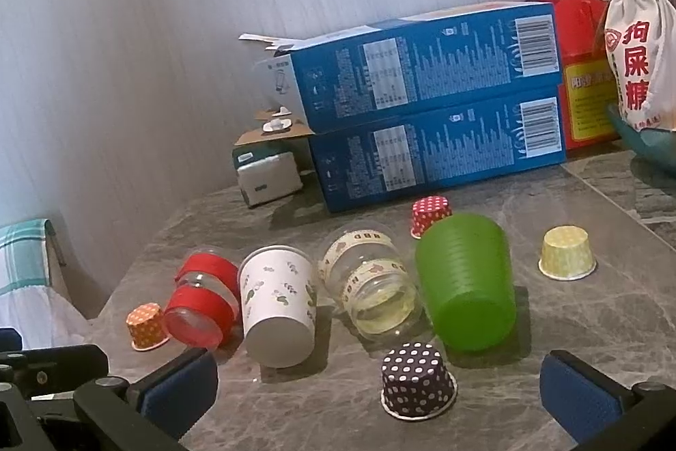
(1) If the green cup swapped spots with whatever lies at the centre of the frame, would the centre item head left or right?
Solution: right
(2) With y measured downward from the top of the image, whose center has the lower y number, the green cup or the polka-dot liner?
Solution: the green cup
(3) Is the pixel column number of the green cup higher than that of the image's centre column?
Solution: yes
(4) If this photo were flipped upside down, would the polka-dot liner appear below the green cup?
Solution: no
